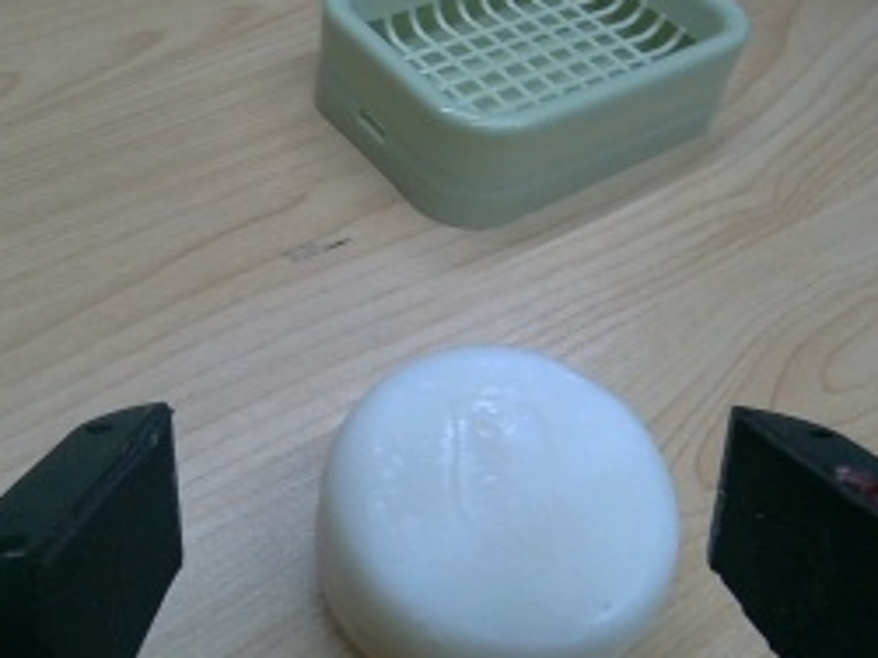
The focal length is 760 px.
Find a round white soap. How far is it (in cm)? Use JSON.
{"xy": [494, 505], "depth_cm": 12.9}
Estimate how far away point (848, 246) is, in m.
0.229
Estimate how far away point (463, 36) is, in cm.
24.3
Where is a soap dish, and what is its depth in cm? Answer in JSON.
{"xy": [501, 92], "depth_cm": 23.0}
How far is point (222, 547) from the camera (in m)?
0.159
